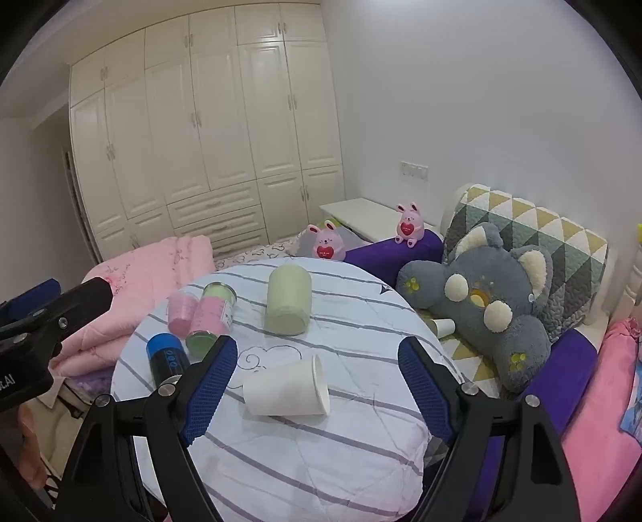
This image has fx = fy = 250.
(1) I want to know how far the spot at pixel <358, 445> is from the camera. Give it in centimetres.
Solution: It's about 21.4 centimetres away.
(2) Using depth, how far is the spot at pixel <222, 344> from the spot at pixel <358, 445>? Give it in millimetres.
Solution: Estimated: 206 millimetres.
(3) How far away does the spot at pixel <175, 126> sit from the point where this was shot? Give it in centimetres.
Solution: The camera is 144.3 centimetres from the spot at pixel <175, 126>.
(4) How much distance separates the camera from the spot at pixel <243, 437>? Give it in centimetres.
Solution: 23.3 centimetres, roughly.
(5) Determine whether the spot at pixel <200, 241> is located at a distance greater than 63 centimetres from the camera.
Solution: Yes
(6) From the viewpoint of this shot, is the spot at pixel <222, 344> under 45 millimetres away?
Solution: No
